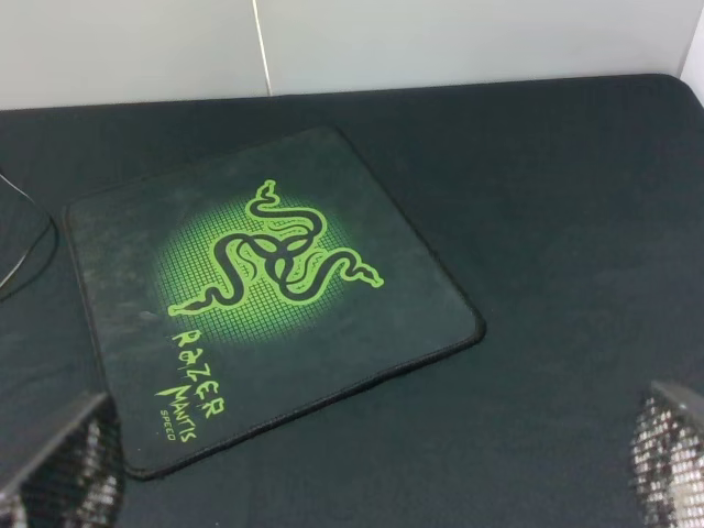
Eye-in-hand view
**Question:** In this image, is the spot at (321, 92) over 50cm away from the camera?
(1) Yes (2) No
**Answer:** (1)

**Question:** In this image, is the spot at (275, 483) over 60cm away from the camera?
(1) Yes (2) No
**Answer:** (2)

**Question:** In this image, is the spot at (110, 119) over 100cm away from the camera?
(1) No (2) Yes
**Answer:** (1)

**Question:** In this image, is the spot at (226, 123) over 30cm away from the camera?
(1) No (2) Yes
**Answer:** (2)

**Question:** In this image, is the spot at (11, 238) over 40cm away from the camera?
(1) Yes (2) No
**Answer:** (1)

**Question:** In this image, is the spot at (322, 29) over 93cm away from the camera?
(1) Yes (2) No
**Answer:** (2)

